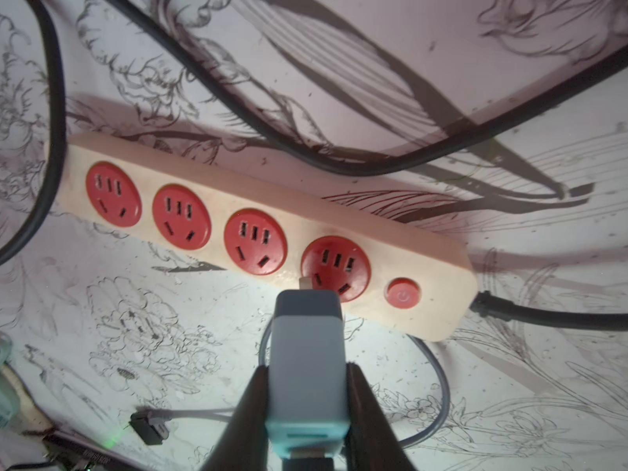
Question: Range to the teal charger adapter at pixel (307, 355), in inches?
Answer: 3.5 in

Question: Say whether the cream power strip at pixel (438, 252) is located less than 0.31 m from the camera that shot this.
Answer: yes

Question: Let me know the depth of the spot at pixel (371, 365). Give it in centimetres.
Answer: 19.9 cm

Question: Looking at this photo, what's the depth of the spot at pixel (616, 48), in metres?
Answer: 0.104 m

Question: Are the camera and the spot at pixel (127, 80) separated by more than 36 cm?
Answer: no

